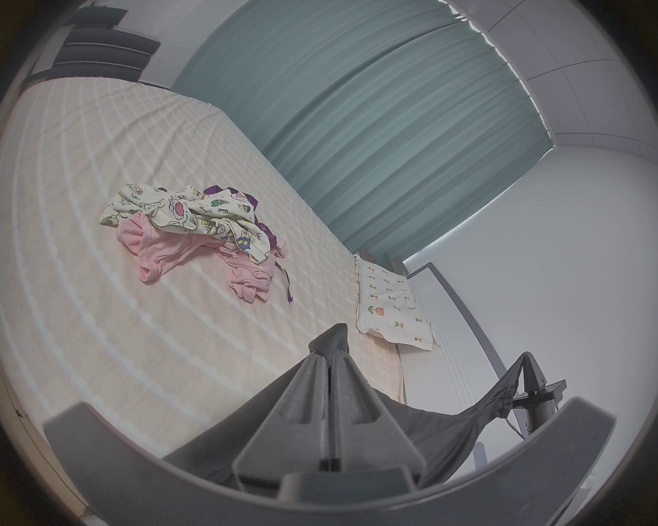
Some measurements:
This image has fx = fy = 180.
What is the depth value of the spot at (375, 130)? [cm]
119.7 cm.
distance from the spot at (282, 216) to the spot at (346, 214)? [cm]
87.1 cm.
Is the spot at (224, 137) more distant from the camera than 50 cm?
Yes.
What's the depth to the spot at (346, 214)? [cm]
155.5 cm.
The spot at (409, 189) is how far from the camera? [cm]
137.0 cm.
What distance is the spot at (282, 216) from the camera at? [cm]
80.1 cm.
